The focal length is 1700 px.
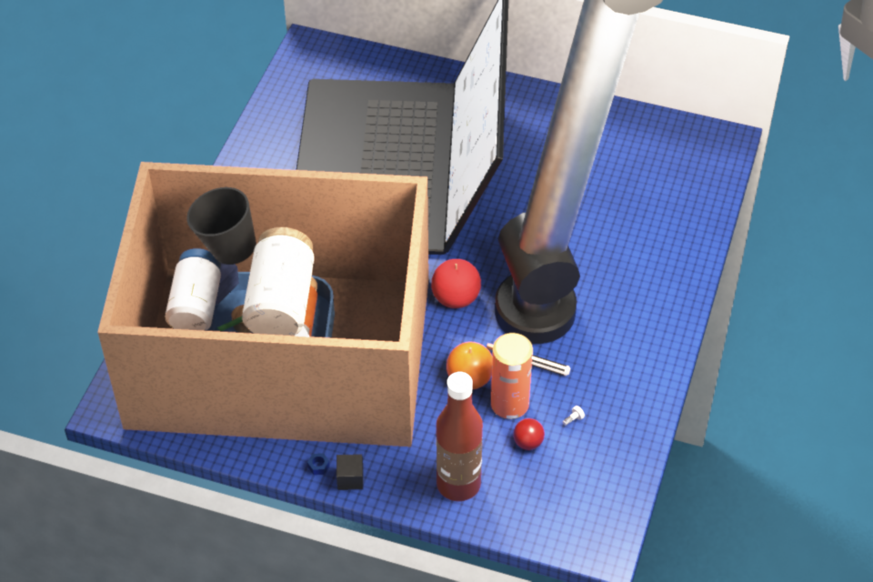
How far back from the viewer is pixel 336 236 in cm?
244.2

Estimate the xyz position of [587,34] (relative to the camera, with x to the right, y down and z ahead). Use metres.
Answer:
(0.182, -0.309, 2.044)

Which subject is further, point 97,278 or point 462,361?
point 97,278

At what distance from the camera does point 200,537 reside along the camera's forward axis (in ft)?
5.353

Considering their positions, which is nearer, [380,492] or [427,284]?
[380,492]

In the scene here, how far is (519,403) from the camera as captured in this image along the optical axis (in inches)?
91.72

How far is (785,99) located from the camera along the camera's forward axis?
4.030 meters

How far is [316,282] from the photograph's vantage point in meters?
2.470

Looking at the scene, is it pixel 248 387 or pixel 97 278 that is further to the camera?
pixel 97 278

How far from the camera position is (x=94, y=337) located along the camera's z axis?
3594 mm

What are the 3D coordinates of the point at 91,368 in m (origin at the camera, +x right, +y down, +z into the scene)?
(-0.719, 0.162, 3.543)

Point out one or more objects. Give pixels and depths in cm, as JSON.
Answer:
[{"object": "jar", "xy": [278, 283], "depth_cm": 223.3}, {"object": "cube", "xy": [349, 472], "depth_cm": 226.5}]

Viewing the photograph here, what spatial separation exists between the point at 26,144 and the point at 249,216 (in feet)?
5.905

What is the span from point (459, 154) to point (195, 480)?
1.098m

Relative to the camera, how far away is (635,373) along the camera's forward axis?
7.898ft

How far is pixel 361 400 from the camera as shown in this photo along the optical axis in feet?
7.394

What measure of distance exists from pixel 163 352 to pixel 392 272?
0.424 metres

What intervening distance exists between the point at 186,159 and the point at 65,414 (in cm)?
73.4
